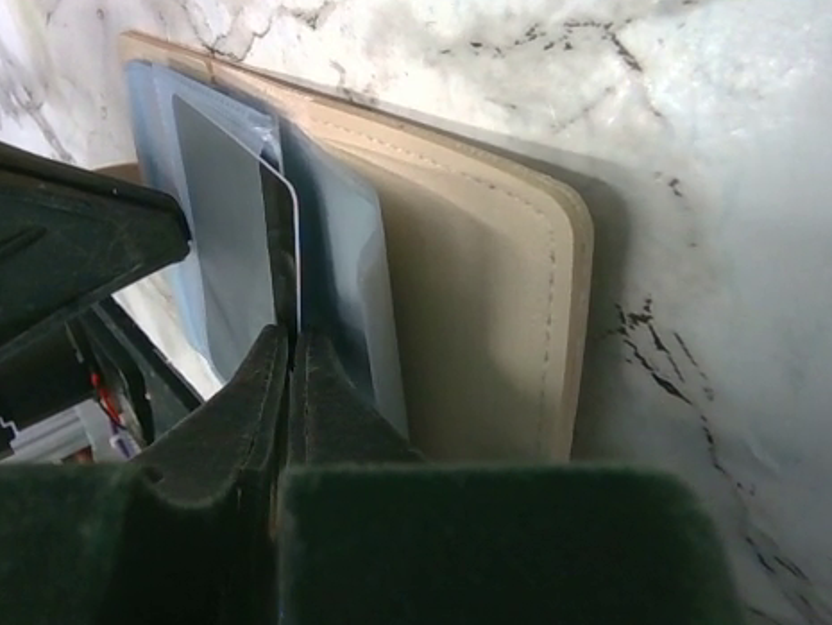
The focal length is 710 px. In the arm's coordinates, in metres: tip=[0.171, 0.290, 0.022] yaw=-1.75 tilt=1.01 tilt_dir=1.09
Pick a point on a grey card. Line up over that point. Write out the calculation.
Grey card: pixel (224, 219)
Where the gripper would land: (338, 324)
Offset right in the image: about -0.034 m
Offset up in the image: about 0.012 m
Image right, in the arm's axes = (cos(yaw), sin(yaw)) = (cos(-1.75), sin(-1.75)) = (-0.178, -0.984)
Image up, in the arm's axes = (-sin(yaw), cos(yaw)) = (0.984, -0.178)
Move = offset right * image right + offset up * image up = -0.034 * (-0.178, -0.984) + 0.012 * (0.984, -0.178) = (0.018, 0.031) m
Target = tip + move = (0.171, 0.290) + (0.018, 0.031) = (0.189, 0.321) m
Length of the move = sqrt(0.018^2 + 0.031^2) = 0.036 m
Lined up already (within 0.02 m)? 0.036 >= 0.02, so no
